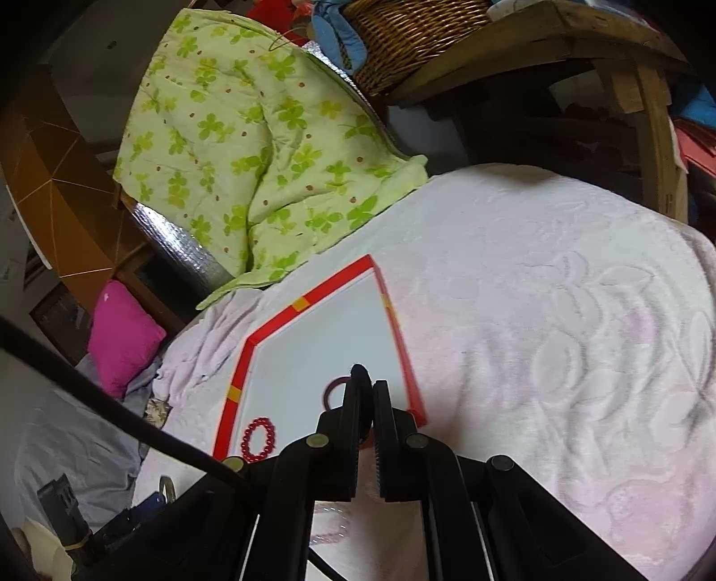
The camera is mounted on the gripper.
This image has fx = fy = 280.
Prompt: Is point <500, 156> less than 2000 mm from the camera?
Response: yes

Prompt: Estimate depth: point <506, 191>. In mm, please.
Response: Roughly 366 mm from the viewpoint.

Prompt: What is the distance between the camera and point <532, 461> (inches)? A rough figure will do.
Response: Approximately 5 in.

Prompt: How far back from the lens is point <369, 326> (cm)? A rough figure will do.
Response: 32 cm, roughly.

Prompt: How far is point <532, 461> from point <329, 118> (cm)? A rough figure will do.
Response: Best guess: 95 cm.

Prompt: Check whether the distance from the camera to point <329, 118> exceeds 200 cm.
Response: no

